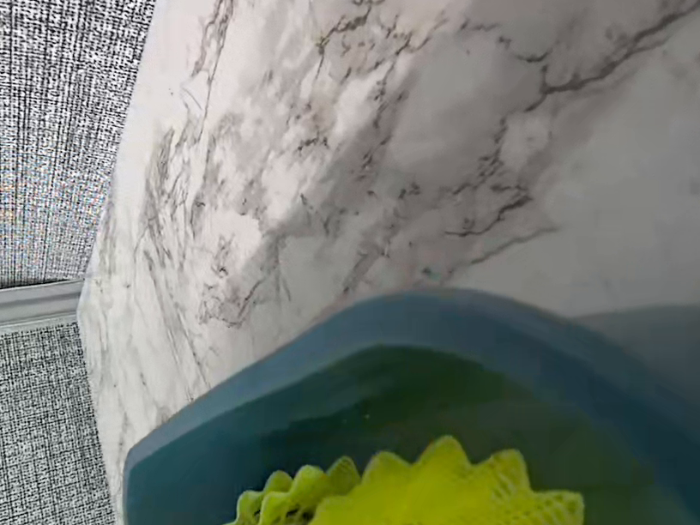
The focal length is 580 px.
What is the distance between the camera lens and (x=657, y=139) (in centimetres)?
11.0

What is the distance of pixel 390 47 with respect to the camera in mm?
163

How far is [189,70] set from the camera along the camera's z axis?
288mm

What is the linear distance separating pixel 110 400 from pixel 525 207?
0.522 m

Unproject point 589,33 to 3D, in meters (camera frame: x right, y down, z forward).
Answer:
(0.045, -0.041, 0.117)

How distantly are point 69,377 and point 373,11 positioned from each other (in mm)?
669

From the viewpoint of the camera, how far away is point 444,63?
0.148 meters

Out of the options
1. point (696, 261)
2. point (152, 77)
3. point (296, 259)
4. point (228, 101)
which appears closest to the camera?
point (696, 261)

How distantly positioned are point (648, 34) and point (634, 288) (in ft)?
0.139

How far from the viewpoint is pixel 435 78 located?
15.0cm

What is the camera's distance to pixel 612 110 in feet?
0.379

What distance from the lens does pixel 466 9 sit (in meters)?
0.141

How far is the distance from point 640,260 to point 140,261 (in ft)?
1.178

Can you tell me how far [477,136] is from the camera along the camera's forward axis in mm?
142

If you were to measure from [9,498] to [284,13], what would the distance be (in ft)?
2.103

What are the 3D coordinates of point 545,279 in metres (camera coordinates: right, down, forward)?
(0.041, 0.003, 0.131)

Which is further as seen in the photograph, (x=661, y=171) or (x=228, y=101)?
(x=228, y=101)

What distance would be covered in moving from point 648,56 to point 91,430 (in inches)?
28.49

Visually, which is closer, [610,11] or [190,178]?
[610,11]

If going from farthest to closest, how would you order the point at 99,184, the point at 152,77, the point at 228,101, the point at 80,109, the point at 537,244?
the point at 99,184, the point at 80,109, the point at 152,77, the point at 228,101, the point at 537,244

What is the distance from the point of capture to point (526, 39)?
128 mm

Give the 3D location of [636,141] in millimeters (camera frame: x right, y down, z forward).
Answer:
(51, -20, 112)
